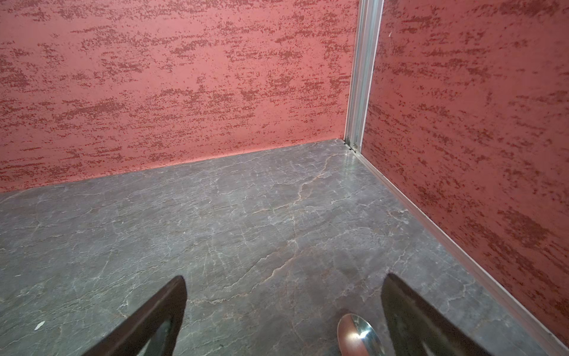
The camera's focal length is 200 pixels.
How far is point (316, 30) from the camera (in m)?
0.394
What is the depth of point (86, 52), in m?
0.338
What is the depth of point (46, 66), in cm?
33.7
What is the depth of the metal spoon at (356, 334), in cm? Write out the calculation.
True span: about 3.2 cm
Edge pixels: (337, 334), (376, 334)
Apparent span = 376 - 337 = 39 px
Distance from the camera = focal length * true span / apparent span = 200 * 3.2 / 39 = 16.4 cm
